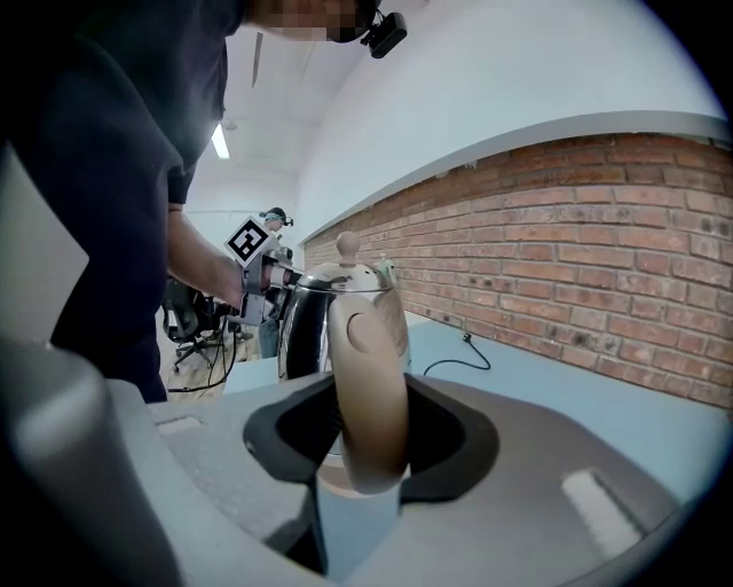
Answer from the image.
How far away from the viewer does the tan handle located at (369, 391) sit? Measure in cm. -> Its depth is about 8.1 cm.
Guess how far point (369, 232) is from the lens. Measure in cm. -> Somewhere near 118.3 cm.
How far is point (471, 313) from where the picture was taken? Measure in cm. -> Its depth is about 60.5 cm.
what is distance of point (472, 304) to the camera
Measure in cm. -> Estimated at 59.8 cm.
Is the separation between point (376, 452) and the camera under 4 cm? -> nope
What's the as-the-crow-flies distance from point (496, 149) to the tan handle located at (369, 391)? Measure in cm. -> approx 70.7 cm
